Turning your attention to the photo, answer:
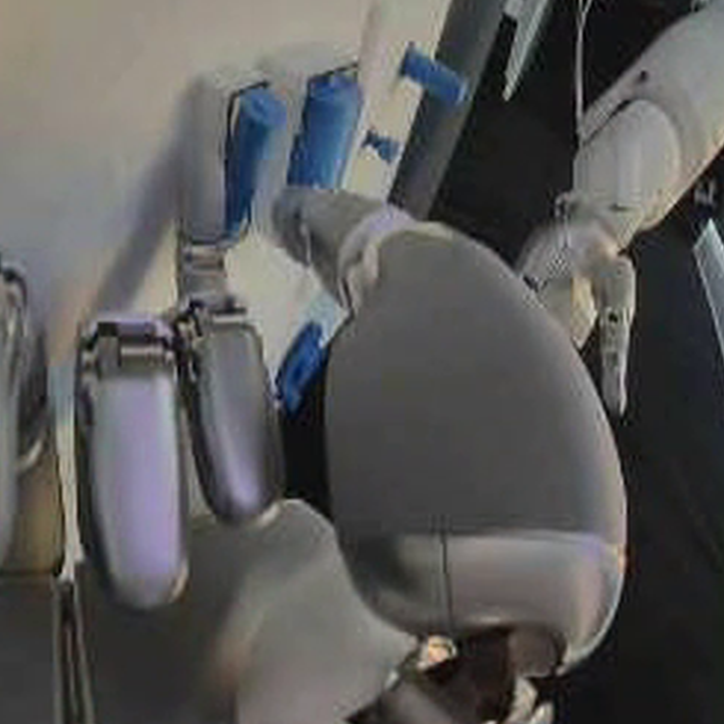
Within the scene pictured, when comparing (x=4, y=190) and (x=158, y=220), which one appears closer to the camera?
(x=4, y=190)

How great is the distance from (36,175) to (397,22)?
0.685ft

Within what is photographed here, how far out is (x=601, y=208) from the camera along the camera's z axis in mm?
340

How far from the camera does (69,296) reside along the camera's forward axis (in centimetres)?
9.7

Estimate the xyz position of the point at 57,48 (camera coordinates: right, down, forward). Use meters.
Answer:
(-0.064, -0.053, 0.056)

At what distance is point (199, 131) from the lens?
11.1cm

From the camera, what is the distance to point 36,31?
50 millimetres

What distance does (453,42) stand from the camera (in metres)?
0.34

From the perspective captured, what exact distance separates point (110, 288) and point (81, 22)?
0.235ft

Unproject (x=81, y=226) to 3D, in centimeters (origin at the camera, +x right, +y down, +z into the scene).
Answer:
(-7.8, -2.9, 8.9)

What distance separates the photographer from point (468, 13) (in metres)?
0.35

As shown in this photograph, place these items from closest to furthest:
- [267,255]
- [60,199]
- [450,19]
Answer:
[60,199]
[267,255]
[450,19]

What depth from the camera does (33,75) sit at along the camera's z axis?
0.06 metres

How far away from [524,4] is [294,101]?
5.505 ft

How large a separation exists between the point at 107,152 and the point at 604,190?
16.00 inches

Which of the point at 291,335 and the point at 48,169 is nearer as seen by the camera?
the point at 48,169

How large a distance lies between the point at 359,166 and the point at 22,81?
0.22 m

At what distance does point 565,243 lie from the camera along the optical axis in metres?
0.35

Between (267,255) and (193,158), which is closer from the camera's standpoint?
(193,158)

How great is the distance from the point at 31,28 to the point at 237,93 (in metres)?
0.06

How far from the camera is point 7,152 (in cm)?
5.8

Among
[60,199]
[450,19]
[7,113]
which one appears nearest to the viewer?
[7,113]

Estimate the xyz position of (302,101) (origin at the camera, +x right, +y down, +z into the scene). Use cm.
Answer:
(-1.9, -7.4, 12.8)
